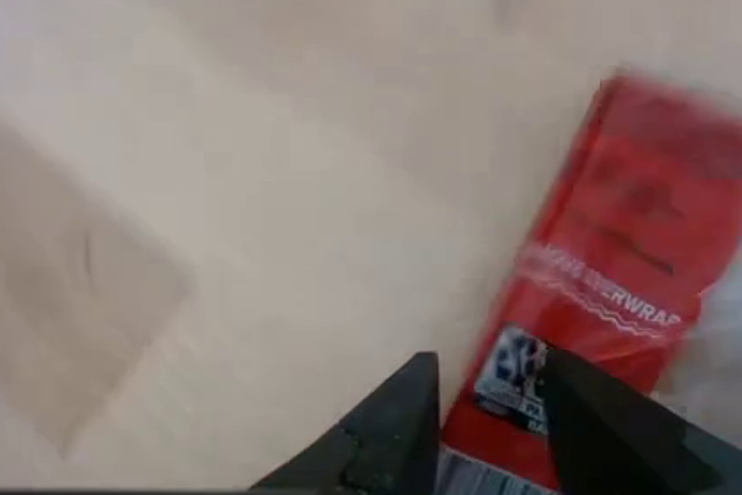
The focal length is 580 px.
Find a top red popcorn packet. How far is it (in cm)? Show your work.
Position in the image: (647, 217)
Endpoints: (518, 476), (702, 100)
Size in pixels = √((702 - 518)² + (476 - 100)²) = 419 px
True size ≈ 8.3 cm
Distance from the camera = focal length × true size / size in pixels = 580 × 8.3 / 419 = 11.5 cm
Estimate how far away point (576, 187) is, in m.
0.115
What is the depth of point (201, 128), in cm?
14.0
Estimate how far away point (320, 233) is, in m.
0.132
